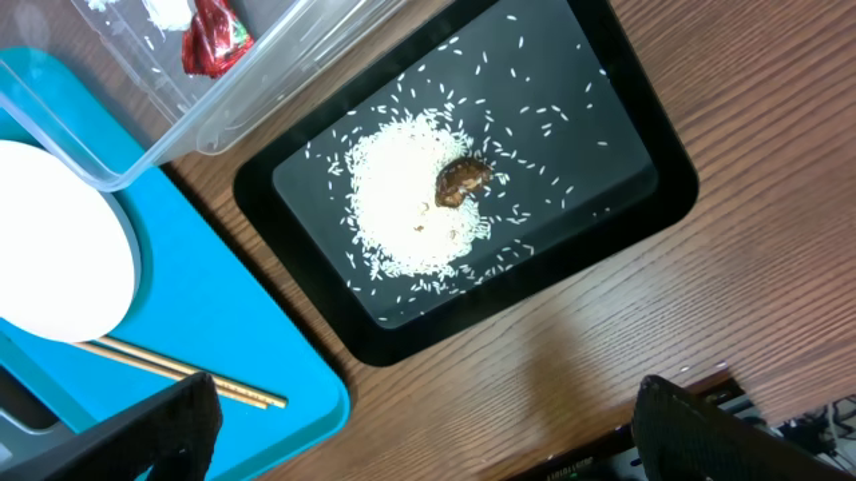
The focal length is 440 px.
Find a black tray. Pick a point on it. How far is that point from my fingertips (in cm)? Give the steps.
Where the fingertips would meet: pixel (423, 398), depth ~ 9.5 cm
Black tray: pixel (634, 193), depth ~ 30.5 cm
Ahead = object depth - fingertip depth = 30.5 - 9.5 = 21.0 cm
Right of the fingertips ~ 14.9 cm
Down from the fingertips ~ -6.7 cm
Straight-line distance = sqrt(ahead**2 + right**2 + down**2) = sqrt(21.0**2 + 14.9**2 + (-6.7)**2) = 26.6 cm
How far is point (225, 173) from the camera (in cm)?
35.0
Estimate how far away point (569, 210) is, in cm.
31.6
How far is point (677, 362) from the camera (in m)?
0.346
